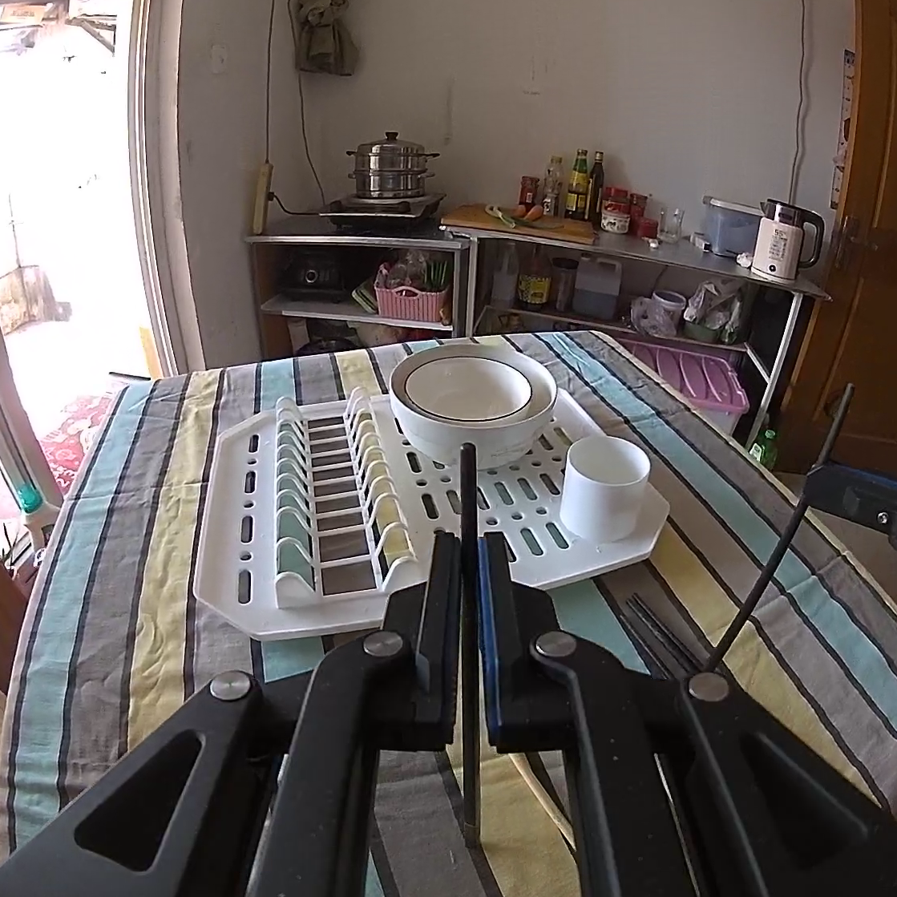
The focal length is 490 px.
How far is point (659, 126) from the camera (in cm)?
143.0
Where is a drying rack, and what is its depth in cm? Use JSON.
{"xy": [286, 580], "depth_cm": 30.5}
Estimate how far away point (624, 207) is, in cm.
153.9
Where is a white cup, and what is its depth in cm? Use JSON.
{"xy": [604, 488], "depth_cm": 35.9}
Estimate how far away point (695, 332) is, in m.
1.623
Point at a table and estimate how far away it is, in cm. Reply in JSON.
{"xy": [158, 580], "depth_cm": 32.6}
